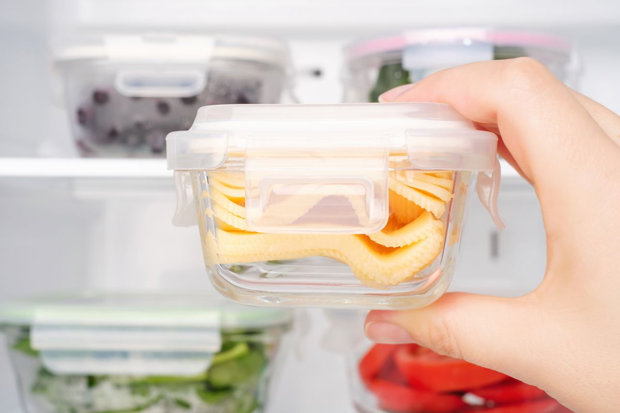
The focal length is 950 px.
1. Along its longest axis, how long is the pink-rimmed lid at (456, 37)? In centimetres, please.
about 12.6 cm
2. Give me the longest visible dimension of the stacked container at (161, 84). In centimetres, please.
about 13.2 cm
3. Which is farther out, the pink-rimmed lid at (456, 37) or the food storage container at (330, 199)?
the pink-rimmed lid
